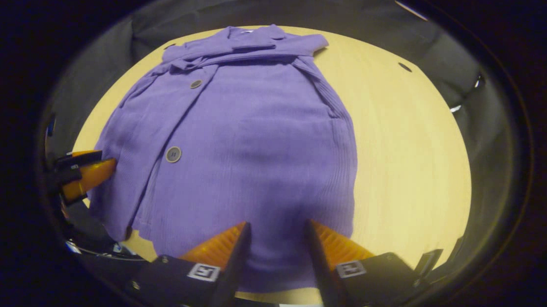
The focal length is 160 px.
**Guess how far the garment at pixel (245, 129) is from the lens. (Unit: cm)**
17.4 cm.

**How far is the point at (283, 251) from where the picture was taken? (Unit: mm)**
117 mm.

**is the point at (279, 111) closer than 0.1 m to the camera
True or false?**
False.

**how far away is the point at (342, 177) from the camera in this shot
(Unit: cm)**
14.6 cm.

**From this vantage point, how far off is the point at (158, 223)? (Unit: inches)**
4.8 in.

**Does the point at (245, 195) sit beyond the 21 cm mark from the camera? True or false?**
False.

